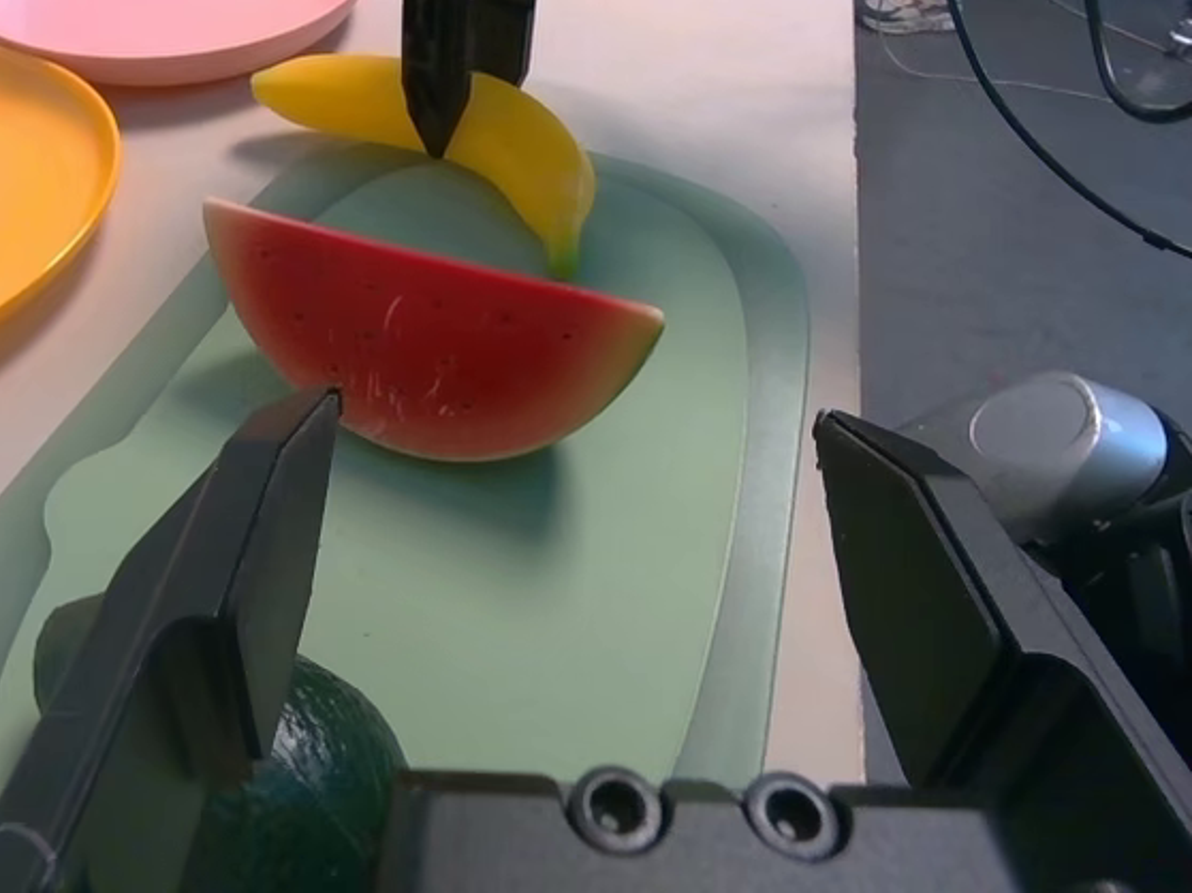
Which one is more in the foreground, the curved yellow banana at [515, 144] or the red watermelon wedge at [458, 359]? Should be the red watermelon wedge.
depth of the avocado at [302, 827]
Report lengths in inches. Approximately 5.2 inches.
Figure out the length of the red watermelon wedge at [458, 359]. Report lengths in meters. Looks like 0.107 meters.
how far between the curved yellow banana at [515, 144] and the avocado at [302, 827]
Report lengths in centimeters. roughly 25.2 centimeters
